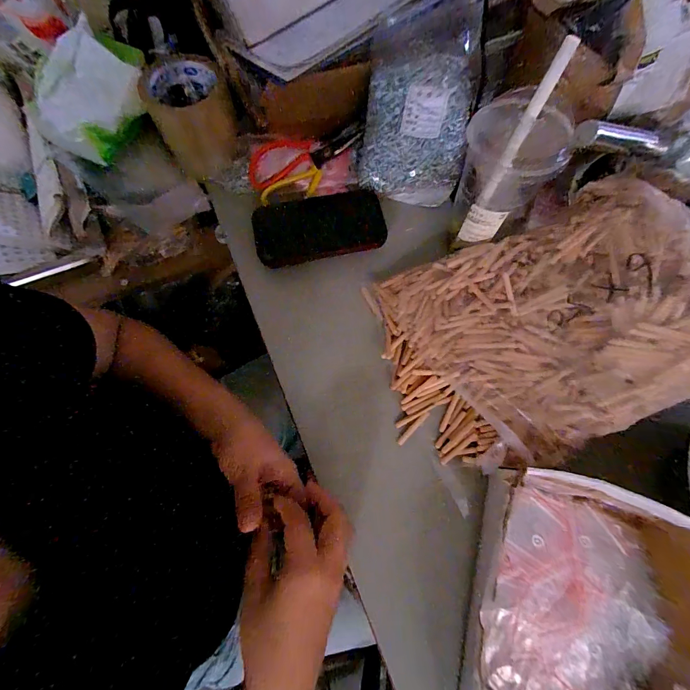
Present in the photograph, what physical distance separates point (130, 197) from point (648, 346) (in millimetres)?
621

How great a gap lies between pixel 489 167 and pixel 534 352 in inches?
7.97

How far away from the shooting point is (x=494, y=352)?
374 millimetres

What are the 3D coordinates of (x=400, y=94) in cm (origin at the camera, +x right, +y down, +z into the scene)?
(6.0, -27.1, 35.6)

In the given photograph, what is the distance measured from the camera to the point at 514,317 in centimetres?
36.8

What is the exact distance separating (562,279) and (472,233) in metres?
0.106

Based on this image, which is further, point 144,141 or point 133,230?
point 133,230

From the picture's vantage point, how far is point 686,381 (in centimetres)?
30.1

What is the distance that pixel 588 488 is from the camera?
0.304 metres

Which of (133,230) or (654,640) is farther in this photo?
(133,230)

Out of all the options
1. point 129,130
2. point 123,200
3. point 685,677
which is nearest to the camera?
point 685,677

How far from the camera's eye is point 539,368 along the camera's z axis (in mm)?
359

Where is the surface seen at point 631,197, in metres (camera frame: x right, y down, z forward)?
(0.276, -0.143, 0.322)

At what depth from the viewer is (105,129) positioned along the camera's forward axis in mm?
368

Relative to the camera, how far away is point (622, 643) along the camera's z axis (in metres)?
0.292

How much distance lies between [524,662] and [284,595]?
0.215m

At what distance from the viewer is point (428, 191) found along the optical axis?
45.8 centimetres

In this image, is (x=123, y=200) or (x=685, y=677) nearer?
(x=685, y=677)

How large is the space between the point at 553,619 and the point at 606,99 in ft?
1.725

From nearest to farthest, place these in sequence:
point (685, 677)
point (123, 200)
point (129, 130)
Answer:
point (685, 677) → point (129, 130) → point (123, 200)

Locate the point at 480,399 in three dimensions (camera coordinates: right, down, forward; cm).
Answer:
(15.1, 6.0, 36.9)

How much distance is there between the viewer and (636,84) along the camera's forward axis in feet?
1.159

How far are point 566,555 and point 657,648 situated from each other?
9.1cm
